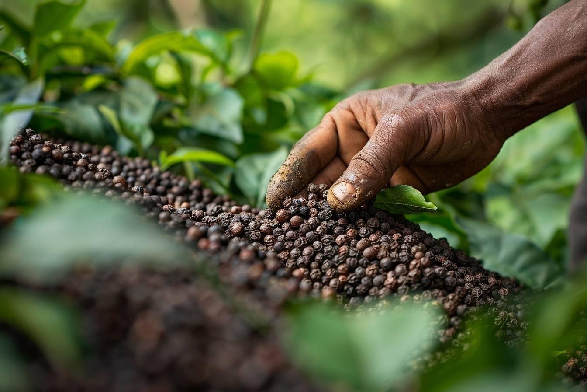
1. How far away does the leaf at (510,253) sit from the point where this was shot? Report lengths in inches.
23.1
